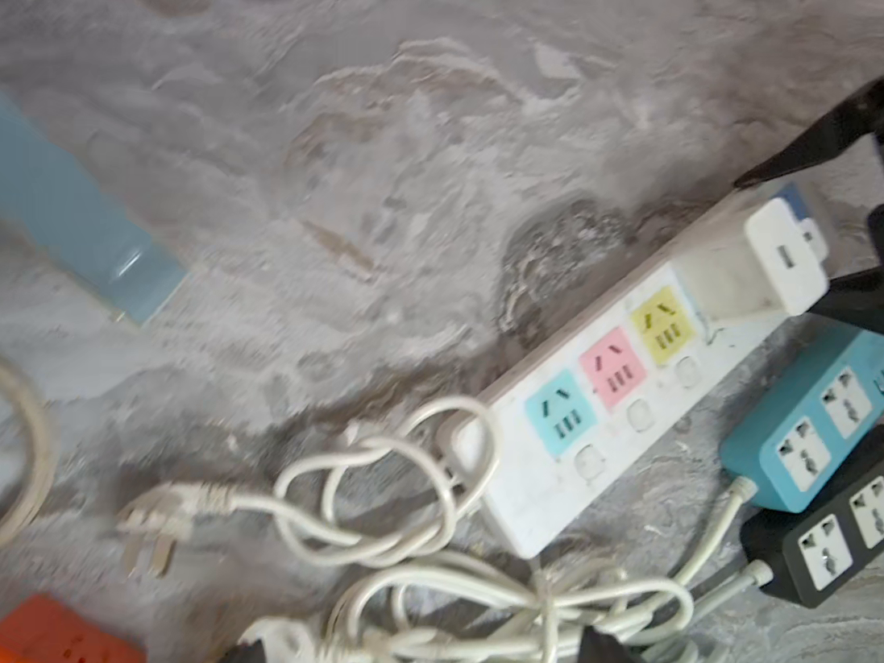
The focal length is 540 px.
how big is the white power strip at (593, 396) lengthwise -> About 210 millimeters.
width of the white power strip at (593, 396)? -> About 84 millimeters.
In three-dimensional space, how far apart are the white power strip at (593, 396) and the bare yellow outlet at (663, 323)? -> About 63 millimeters.
